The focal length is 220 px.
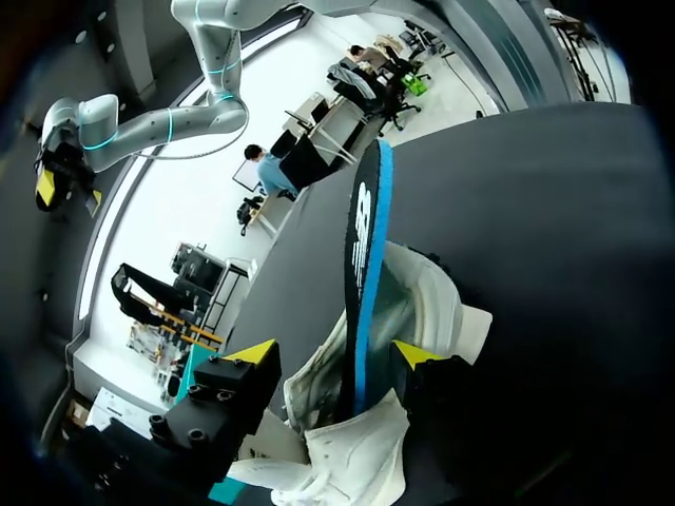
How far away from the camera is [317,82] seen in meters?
2.943

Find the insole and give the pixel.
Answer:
(366,233)

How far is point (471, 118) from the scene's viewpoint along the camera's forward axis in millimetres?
1360

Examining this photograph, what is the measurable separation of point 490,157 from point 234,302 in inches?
124.39

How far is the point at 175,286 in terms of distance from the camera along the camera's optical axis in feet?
6.804

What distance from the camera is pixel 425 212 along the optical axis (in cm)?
27.1

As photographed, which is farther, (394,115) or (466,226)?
(394,115)

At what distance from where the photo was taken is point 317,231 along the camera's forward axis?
53.1 centimetres

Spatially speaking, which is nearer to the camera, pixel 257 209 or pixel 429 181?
pixel 429 181

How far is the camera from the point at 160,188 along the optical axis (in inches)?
85.62

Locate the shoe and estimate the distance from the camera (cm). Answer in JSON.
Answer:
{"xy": [432, 306], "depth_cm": 11.9}

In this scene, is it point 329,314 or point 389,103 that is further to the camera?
point 389,103

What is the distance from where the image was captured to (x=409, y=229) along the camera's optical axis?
0.281 metres

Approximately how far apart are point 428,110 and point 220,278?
3104mm

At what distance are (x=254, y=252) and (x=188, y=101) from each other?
235.1cm

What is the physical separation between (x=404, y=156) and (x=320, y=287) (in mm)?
294

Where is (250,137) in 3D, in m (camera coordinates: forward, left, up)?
(2.648, 1.200, 1.706)

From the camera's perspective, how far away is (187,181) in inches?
92.21

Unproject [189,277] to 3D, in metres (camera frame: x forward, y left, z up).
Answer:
(2.157, 1.678, -0.221)
